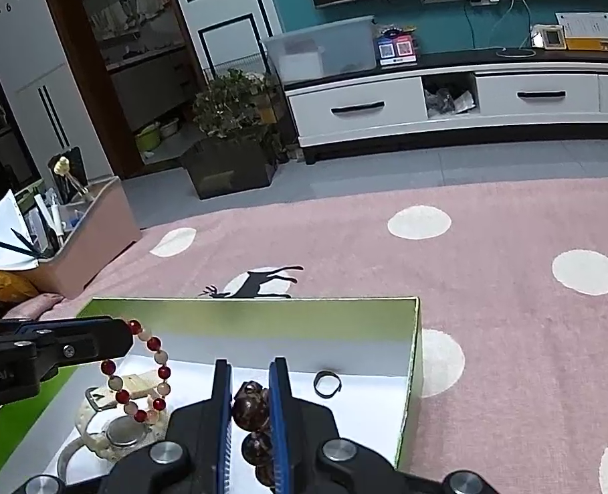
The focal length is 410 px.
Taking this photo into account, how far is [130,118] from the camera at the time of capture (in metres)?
2.932

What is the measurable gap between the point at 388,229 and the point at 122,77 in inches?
121.92

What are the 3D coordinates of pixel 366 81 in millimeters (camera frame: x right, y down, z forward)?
(277, -699, 1647)

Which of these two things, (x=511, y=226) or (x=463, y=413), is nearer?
(x=463, y=413)

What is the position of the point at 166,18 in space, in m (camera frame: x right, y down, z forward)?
(-1.286, -2.296, 3.478)

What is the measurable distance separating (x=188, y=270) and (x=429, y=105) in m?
1.538

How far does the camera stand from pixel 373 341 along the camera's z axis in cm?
26.4

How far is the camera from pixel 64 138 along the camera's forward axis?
8.273 ft

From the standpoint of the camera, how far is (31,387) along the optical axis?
0.112m

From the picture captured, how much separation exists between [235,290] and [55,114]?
2775mm

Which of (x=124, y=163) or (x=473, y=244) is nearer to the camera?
(x=473, y=244)

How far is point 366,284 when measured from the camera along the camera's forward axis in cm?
38.2

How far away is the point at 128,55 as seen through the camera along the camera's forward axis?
3443 mm

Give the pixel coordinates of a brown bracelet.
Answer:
[252,422]

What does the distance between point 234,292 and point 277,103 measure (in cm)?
170.6

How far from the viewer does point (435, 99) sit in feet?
5.490

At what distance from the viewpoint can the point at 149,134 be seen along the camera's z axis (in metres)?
3.109

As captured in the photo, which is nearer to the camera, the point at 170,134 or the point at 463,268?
the point at 463,268
